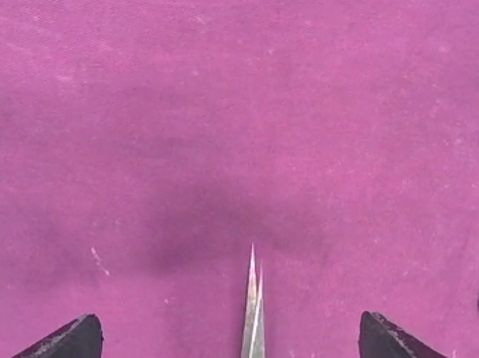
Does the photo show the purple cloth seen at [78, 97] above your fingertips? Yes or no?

Yes

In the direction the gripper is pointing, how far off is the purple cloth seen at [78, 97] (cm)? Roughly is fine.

8 cm

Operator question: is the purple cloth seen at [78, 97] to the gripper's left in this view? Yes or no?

Yes

